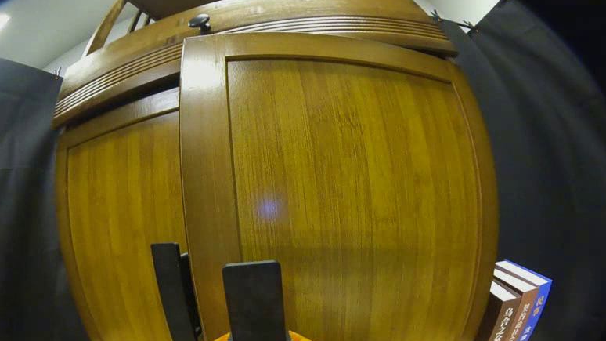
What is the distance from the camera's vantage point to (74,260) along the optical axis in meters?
0.172

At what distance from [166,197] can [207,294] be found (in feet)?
0.340

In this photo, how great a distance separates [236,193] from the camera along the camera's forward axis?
15.5cm

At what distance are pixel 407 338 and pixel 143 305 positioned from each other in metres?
0.254

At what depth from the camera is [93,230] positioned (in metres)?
0.182

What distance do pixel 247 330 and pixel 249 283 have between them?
29 mm

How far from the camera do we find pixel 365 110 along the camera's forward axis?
0.187 m

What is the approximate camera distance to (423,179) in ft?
0.628

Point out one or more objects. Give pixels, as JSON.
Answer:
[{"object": "black upright handle", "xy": [172, 294]}]

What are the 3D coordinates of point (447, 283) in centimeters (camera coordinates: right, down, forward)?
(13.7, 10.2, 17.9)

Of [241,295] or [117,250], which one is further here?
[117,250]

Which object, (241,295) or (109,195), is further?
(109,195)

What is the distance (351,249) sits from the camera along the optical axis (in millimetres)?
170

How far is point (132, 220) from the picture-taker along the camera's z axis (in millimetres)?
185

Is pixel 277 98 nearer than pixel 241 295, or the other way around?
pixel 241 295

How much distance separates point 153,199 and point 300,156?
133 mm

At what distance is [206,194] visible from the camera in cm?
14.7

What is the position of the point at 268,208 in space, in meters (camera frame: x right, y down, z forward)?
(-0.022, 0.028, 0.161)
